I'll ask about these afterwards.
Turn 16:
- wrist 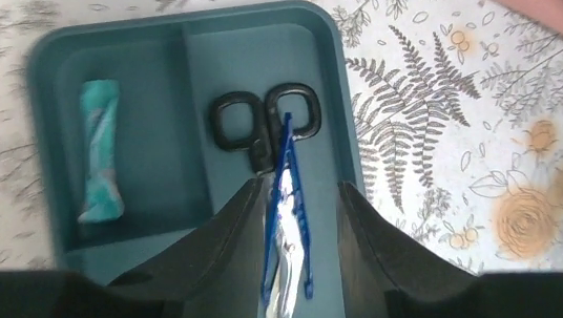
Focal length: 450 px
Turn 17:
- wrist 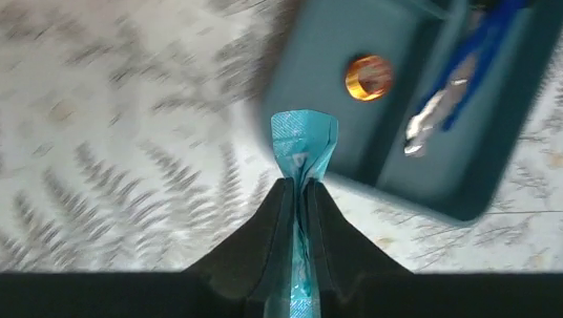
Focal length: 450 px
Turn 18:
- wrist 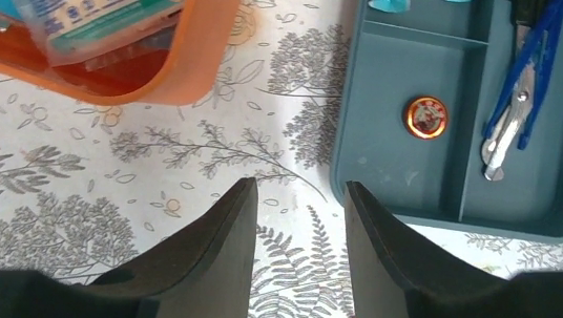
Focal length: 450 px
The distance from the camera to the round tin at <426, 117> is 266 millimeters.
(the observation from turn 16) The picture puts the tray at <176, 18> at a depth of 226 millimeters.
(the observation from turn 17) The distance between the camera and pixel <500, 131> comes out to 276 millimeters.
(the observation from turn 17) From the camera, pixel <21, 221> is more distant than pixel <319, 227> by 131 millimeters.
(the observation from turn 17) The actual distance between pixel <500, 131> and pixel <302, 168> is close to 189 millimeters.
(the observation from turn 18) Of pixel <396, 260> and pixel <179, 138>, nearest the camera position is pixel <396, 260>.
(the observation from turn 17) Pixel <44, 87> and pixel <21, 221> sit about 68 millimeters from each other.
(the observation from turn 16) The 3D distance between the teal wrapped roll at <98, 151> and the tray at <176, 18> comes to 80 millimeters.
